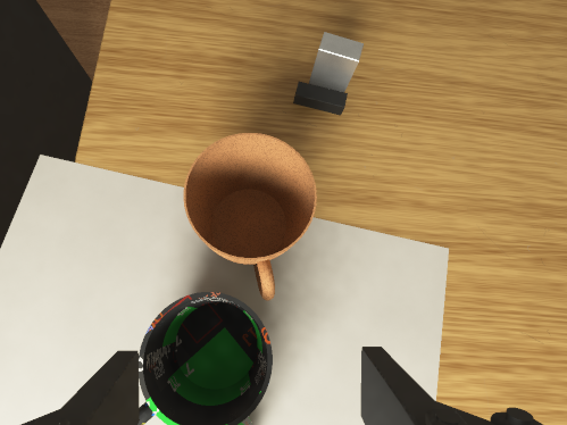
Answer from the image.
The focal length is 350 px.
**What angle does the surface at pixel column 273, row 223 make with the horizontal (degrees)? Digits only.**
0

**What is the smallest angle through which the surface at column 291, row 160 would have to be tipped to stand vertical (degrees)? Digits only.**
2

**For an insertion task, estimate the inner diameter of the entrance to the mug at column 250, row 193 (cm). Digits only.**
9.2

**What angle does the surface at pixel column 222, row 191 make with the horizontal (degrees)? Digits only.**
83

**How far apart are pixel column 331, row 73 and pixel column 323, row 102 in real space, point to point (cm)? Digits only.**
3.1

